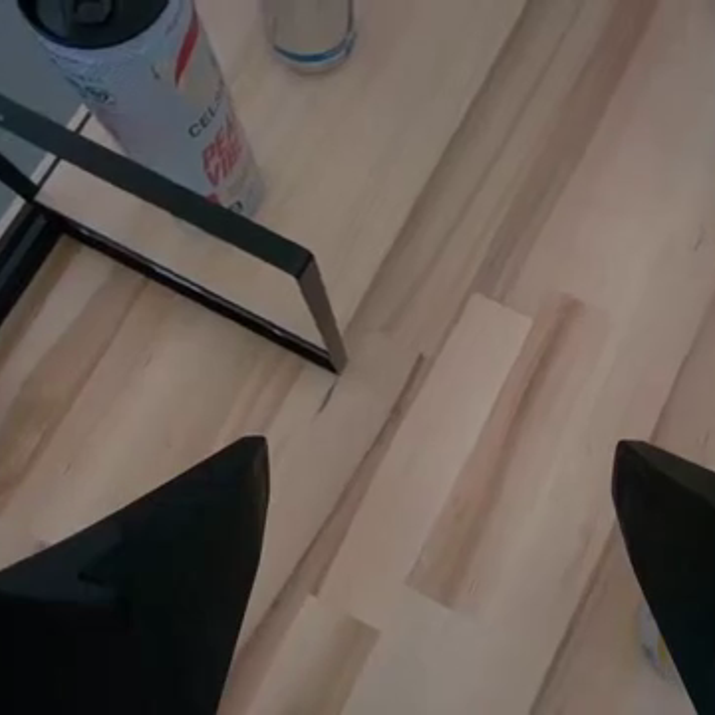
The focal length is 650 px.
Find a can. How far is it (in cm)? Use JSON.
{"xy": [128, 46], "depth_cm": 21.6}
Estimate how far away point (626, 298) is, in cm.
40.6
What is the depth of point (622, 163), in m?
0.425
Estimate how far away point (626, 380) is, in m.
0.394
